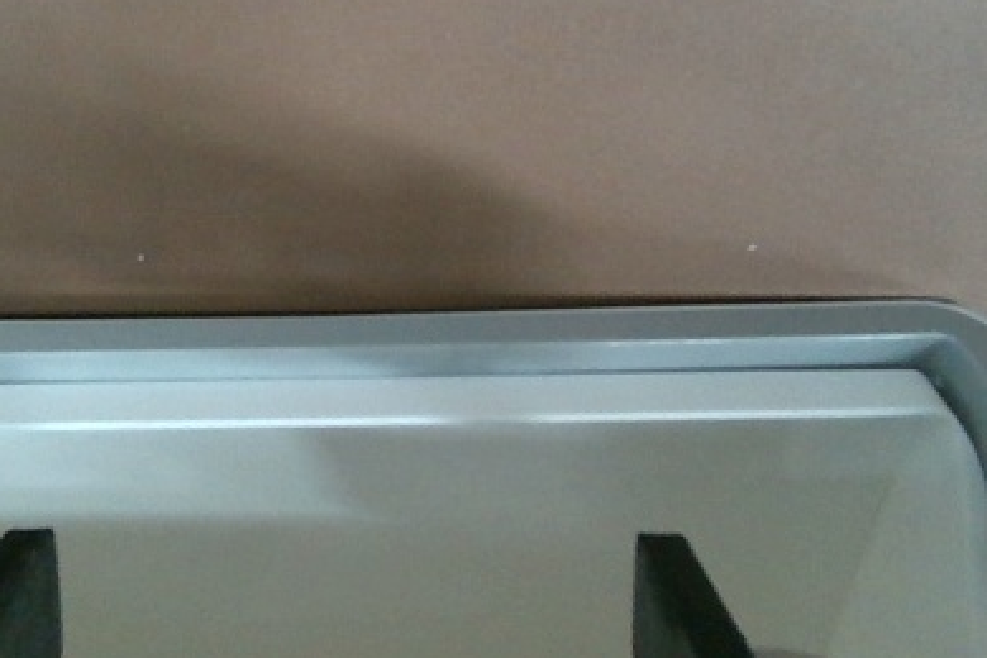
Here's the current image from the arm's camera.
distance gripper fingertips→the drawer at pixel <325, 439>? Use a full sentence.
The drawer at pixel <325, 439> lies roughly 31 mm from the fingertips.
